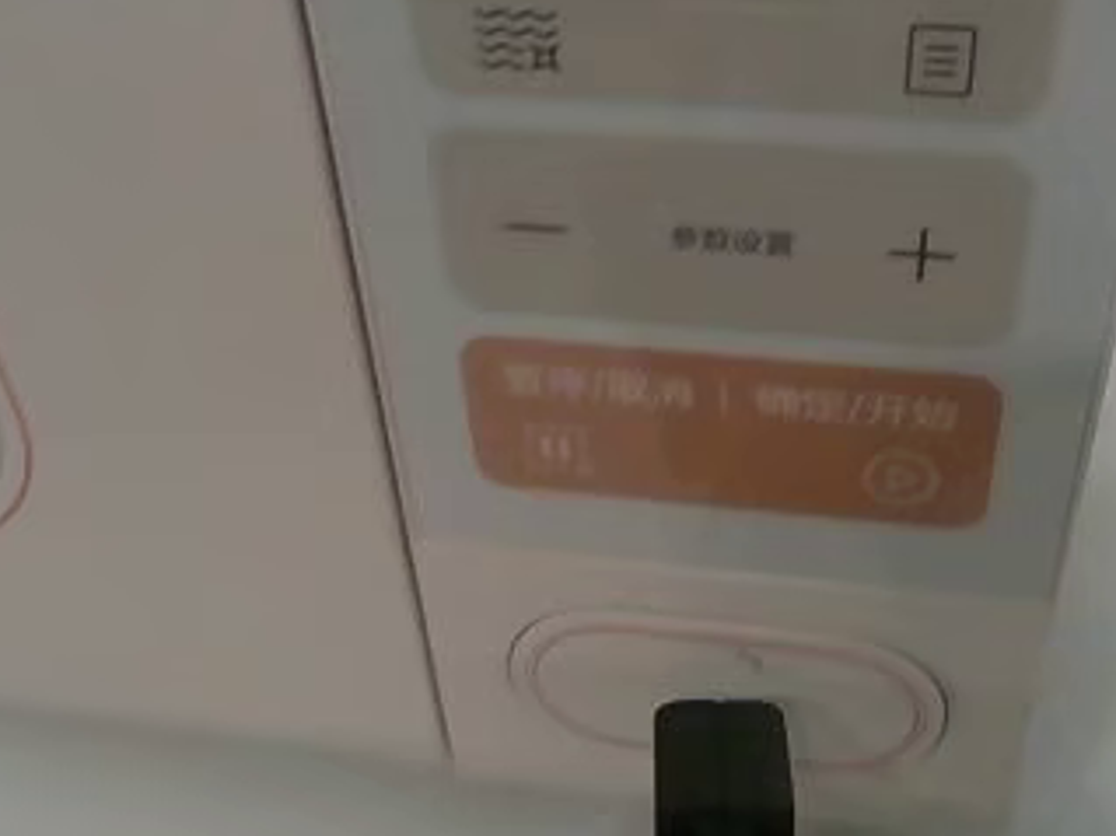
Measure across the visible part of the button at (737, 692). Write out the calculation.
Physical size: about 5.6 cm
Edge pixels: (510, 666), (941, 716)
Size in the image = sqrt((941 - 510)^2 + (716 - 666)^2) = 434 px
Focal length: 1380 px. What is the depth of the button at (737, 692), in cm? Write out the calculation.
Distance from the camera = focal length * physical size / size in the image = 1380 * 5.6 / 434 = 17.8 cm
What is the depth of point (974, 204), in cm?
12.9
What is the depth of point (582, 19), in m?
0.125
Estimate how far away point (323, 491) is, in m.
0.169
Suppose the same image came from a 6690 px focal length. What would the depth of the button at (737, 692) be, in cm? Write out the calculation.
Distance from the camera = focal length * physical size / size in the image = 6690 * 5.6 / 434 = 86.3 cm
